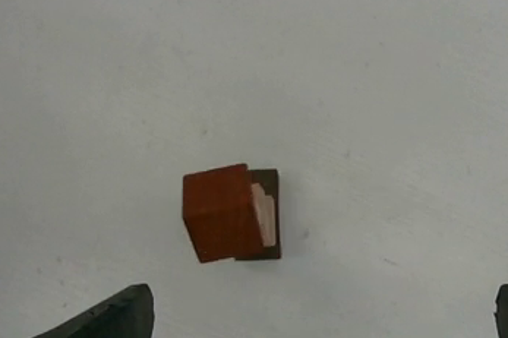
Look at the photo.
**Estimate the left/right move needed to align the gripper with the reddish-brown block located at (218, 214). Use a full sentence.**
To line the gripper up with the reddish-brown block located at (218, 214), it needs to move 5.1 cm left.

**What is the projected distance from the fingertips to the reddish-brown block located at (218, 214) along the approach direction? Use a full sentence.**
Only counting the approach direction, the reddish-brown block located at (218, 214) is forward of the fingertip plane by 8.5 cm.

